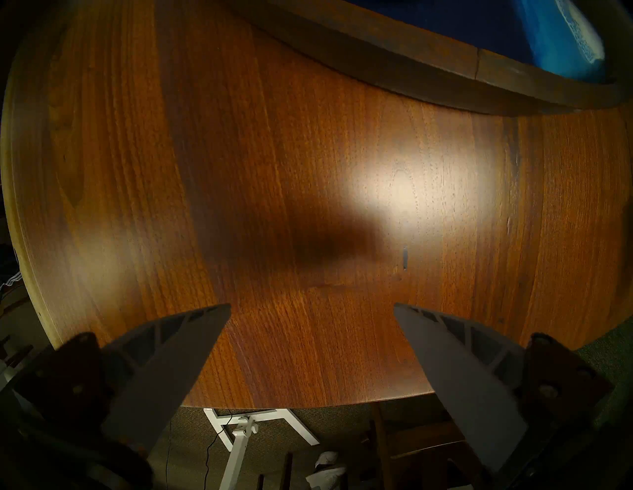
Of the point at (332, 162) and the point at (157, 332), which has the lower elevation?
The point at (332, 162).
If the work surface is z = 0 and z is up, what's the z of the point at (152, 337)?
9.9 cm.
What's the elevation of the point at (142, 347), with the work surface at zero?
10.3 cm.
